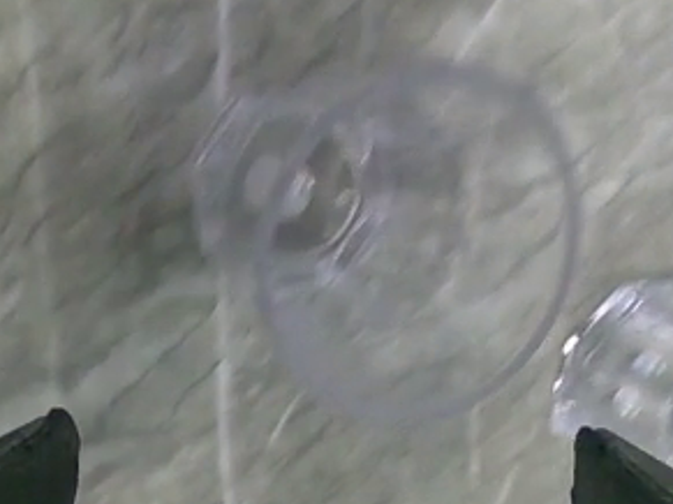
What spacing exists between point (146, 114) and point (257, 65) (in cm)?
2.8

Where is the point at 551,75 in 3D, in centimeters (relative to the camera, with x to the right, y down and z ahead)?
(5.7, -4.6, 24.3)

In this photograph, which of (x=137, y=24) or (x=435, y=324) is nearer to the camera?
(x=137, y=24)

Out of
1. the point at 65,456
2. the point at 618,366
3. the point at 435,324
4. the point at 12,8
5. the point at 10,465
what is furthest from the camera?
the point at 618,366

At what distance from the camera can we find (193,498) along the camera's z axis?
0.229 meters

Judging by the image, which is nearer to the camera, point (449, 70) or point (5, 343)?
point (5, 343)

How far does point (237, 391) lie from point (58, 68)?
8.7cm

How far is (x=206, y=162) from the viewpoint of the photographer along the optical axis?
210mm

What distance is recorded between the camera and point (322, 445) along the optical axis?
9.50 inches

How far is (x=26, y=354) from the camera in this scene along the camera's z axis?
0.664 feet

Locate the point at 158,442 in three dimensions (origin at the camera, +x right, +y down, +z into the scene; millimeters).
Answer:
(-44, 47, 221)

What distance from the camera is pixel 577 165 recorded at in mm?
254

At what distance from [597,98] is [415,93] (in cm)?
5.7

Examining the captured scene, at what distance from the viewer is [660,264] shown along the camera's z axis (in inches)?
10.92

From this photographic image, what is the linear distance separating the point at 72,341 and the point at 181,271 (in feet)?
0.096

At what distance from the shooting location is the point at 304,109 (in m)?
0.217

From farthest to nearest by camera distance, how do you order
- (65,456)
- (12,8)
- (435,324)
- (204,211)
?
(435,324)
(204,211)
(12,8)
(65,456)

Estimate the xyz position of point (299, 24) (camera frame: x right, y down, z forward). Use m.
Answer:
(-0.008, -0.051, 0.211)

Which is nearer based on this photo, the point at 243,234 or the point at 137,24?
the point at 137,24

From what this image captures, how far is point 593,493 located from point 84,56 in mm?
134

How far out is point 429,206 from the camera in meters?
0.237

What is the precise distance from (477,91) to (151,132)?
0.084 meters

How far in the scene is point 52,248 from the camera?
0.654 ft
